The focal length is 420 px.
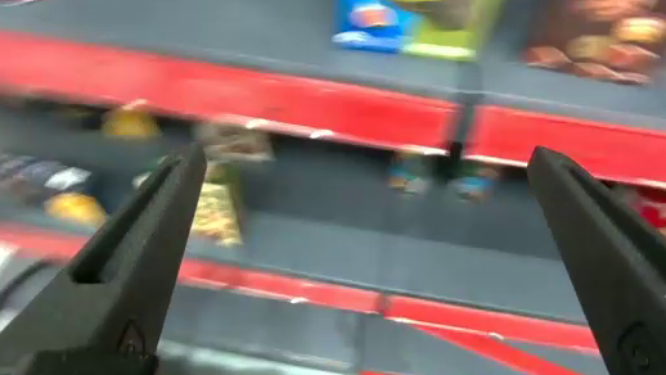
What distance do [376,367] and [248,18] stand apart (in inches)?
31.17

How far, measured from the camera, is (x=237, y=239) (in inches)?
24.89

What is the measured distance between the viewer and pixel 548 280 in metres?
0.623

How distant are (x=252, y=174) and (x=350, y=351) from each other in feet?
1.509

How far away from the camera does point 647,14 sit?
235 mm

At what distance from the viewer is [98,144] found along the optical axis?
0.739 m

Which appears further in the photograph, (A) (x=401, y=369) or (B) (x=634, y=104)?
(A) (x=401, y=369)

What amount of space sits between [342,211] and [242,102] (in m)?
0.409

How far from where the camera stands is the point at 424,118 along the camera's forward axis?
0.870 ft

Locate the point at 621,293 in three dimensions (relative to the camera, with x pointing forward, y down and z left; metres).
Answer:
(0.086, 0.022, -0.059)

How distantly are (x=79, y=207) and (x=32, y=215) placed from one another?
109 millimetres

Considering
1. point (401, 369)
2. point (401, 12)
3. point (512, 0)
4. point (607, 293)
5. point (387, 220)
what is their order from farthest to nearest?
point (401, 369) > point (387, 220) > point (512, 0) > point (401, 12) > point (607, 293)

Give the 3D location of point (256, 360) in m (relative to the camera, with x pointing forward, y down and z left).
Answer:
(1.007, 0.407, 0.182)

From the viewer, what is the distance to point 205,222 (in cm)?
59.4

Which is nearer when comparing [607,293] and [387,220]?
[607,293]

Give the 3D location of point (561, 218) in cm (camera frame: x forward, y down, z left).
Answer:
(10.8, 0.8, -5.9)

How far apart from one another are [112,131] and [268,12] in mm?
561

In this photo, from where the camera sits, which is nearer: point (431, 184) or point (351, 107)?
point (351, 107)

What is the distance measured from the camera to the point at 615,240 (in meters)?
0.088

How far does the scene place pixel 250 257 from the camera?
2.062ft

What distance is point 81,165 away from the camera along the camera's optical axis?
0.714m

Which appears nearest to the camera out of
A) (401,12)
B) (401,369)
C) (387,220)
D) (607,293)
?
(607,293)

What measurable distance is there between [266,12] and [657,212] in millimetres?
602
